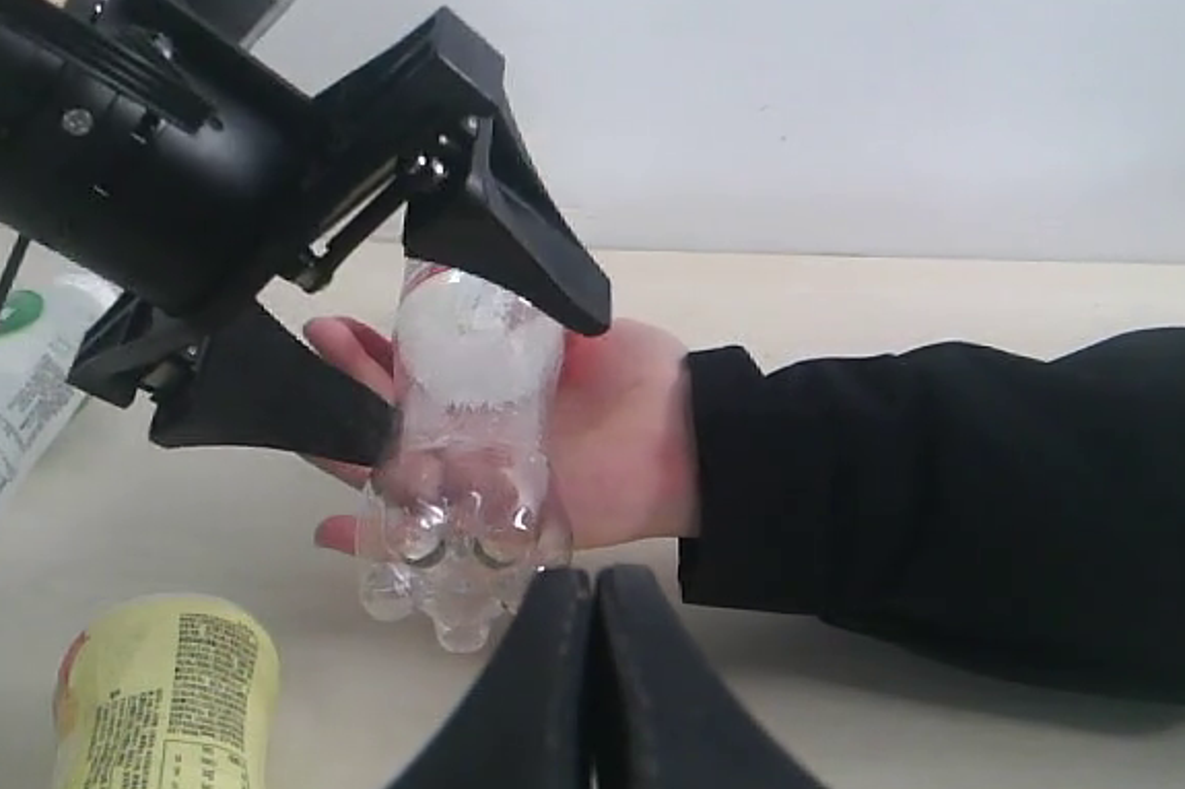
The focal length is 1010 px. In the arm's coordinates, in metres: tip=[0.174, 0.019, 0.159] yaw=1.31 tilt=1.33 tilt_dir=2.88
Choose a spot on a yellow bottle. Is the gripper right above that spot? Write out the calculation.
Yellow bottle: at (141, 750)
Where the gripper would land: below the picture
Gap right in the picture ≈ -0.111 m
Gap up in the picture ≈ 0.083 m
Picture right, in the arm's axes = (cos(yaw), sin(yaw)) = (cos(1.31), sin(1.31)) = (0.258, 0.966)
Picture up, in the arm's axes = (-sin(yaw), cos(yaw)) = (-0.966, 0.258)
Move = gap right · picture right + gap up · picture up = -0.111 · (0.258, 0.966) + 0.083 · (-0.966, 0.258) = (-0.109, -0.086) m
Goal = tip + move = (0.174, 0.019) + (-0.109, -0.086) = (0.065, -0.067) m
Length of the move = √((-0.109)² + (-0.086)²) = 0.139 m
Lined up (within 0.02 m)? 0.139 ≥ 0.02, so no
